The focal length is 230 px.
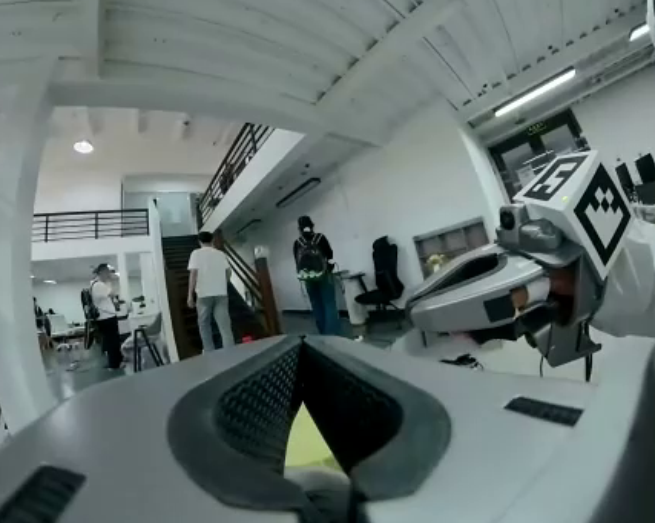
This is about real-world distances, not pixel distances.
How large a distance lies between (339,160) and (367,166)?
510mm

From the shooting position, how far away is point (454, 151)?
2.22m

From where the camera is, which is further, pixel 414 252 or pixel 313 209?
pixel 313 209

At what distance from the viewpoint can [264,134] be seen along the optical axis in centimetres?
288.2

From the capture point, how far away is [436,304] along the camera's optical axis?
17.7 centimetres

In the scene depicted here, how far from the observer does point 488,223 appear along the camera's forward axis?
2154mm

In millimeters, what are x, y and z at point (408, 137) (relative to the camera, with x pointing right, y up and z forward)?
(1035, 1494, 2525)

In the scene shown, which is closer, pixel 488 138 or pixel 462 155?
pixel 462 155

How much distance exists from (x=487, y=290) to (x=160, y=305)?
3174 millimetres

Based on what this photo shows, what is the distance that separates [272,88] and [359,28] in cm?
87.2

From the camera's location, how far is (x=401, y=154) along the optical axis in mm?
2638

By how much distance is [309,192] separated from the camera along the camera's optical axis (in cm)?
379.7

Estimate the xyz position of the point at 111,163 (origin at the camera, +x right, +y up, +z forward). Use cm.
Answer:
(-535.8, 223.9, 396.9)

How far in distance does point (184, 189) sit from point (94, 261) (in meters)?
3.06

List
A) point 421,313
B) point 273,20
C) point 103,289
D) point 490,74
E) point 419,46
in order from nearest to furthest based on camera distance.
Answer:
1. point 421,313
2. point 273,20
3. point 419,46
4. point 490,74
5. point 103,289

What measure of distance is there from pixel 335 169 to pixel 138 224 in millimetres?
4949

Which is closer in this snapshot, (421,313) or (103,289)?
(421,313)

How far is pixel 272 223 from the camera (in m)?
4.64

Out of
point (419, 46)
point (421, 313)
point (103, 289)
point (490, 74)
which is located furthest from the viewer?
point (103, 289)

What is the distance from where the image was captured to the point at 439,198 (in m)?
2.45

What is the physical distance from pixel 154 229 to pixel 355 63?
311.0 centimetres

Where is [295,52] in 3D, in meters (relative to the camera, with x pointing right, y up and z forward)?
(-0.212, 1.536, 1.279)

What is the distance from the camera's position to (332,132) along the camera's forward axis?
87.03 inches
